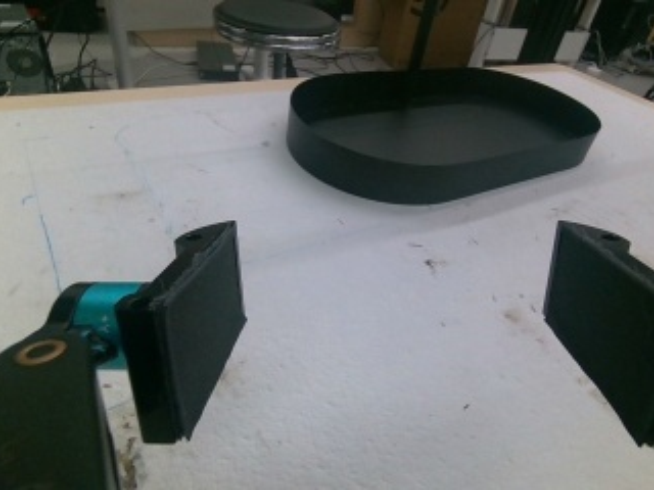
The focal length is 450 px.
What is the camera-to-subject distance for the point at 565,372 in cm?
19.5

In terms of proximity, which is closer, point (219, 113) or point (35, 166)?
point (35, 166)

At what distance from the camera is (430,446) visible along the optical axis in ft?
0.53

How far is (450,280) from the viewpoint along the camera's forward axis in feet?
0.77

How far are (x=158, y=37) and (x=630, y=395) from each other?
259.1cm

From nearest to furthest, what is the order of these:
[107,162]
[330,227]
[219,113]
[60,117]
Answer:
[330,227] → [107,162] → [60,117] → [219,113]

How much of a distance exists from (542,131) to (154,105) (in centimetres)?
35.5

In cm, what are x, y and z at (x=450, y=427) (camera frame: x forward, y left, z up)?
(16.9, -4.8, -7.1)

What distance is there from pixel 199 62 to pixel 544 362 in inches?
87.37

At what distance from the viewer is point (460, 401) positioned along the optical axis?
0.18 meters

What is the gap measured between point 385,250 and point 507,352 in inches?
3.32

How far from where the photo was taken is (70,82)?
1.69m

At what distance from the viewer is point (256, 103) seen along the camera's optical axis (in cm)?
38.3

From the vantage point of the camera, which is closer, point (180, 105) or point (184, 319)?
point (184, 319)

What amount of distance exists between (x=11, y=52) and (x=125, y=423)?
1.52 metres

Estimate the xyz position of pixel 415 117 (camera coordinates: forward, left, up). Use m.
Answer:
(0.403, -0.082, 0.117)

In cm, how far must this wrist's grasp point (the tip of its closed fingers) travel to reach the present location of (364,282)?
11.4

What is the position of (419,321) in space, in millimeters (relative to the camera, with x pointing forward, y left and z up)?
(210, -45, -37)

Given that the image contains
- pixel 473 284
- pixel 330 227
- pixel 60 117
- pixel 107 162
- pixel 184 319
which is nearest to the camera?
pixel 184 319

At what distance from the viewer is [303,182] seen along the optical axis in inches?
11.57

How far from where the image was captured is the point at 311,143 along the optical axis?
288 mm

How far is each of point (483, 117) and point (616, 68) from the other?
3837 mm

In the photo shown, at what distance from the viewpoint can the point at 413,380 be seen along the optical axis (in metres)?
0.18

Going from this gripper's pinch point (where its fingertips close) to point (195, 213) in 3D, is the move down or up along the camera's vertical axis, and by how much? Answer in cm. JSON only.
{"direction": "up", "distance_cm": 2.5}

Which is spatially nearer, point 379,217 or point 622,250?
point 622,250

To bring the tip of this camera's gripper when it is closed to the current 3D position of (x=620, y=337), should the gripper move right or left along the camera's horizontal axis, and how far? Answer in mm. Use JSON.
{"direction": "right", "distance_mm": 37}

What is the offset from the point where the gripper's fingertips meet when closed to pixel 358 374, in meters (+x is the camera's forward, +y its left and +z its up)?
(0.071, 0.004, -0.046)
